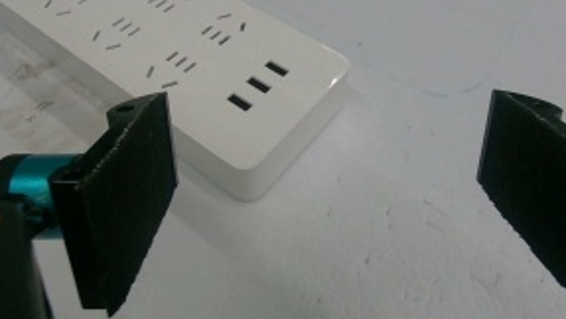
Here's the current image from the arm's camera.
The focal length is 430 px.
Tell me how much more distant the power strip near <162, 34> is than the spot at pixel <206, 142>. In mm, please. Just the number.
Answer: 37
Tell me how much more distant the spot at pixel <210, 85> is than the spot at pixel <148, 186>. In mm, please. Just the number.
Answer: 109
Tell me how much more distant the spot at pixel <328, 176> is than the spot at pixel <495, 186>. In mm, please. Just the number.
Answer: 108
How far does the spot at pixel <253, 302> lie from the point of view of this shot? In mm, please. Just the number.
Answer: 183
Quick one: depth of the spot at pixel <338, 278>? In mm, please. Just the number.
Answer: 188
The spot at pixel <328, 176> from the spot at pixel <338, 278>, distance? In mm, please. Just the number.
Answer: 51
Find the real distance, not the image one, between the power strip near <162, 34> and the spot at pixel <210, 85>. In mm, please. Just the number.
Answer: 46
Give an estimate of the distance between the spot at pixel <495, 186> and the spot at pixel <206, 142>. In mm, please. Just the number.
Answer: 122
